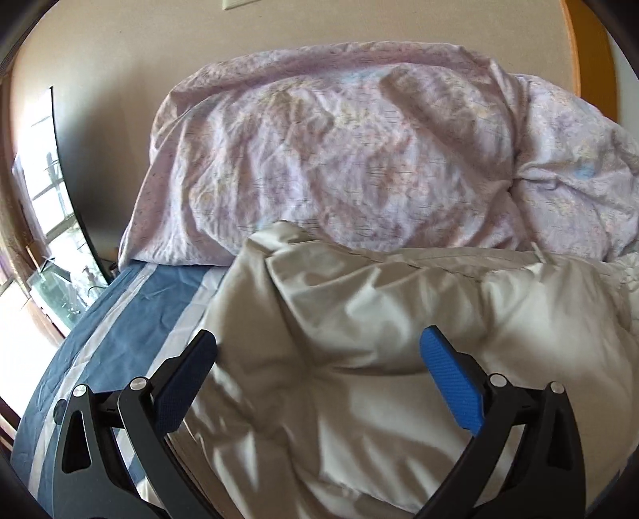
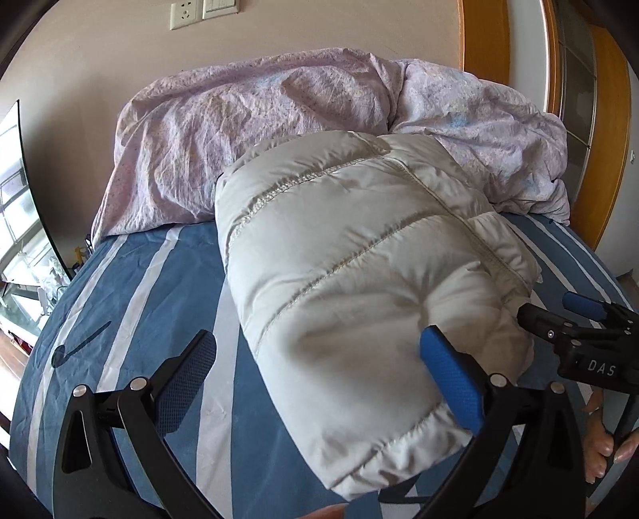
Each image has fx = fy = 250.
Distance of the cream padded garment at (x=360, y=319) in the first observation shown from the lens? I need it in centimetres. ~12.8 cm
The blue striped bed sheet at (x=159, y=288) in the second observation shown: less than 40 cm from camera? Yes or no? yes
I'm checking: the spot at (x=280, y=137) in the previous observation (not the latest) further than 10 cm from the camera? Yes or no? yes
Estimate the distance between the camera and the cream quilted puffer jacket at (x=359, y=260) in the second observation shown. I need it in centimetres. ~13.1 cm
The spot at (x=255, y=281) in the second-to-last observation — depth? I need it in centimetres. ~14.1 cm
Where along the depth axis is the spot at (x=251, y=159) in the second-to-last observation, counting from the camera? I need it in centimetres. ~24.4 cm
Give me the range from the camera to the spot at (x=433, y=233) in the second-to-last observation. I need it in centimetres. ~22.0 cm
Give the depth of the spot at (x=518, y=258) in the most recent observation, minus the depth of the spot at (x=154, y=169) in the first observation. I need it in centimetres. -11.4 cm
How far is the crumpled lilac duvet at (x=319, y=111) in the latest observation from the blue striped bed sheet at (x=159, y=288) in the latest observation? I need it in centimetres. ~35.2 cm
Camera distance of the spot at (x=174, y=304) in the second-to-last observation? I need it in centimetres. ~25.5 cm
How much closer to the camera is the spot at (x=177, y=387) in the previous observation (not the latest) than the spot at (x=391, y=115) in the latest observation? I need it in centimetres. 32.9 cm
